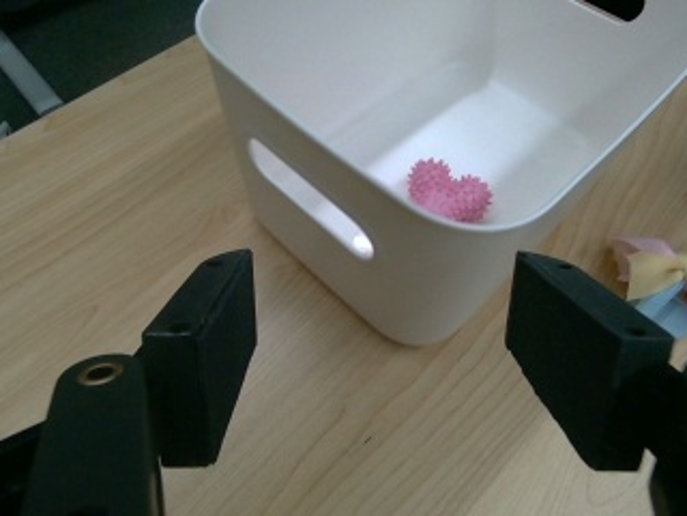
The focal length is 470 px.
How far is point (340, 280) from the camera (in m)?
0.27
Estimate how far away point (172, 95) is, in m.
0.39
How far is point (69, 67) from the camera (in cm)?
132.9
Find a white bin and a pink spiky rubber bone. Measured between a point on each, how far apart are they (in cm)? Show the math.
White bin: at (503, 87), depth ~ 38.9 cm
Pink spiky rubber bone: at (451, 198), depth ~ 30.6 cm
Offset across the image ~ 12.2 cm
Depth offset = 38.9 - 30.6 = 8.3 cm
Total distance = sqrt(offset across the image**2 + depth offset**2) = sqrt(12.2**2 + 8.3**2) = 14.8 cm
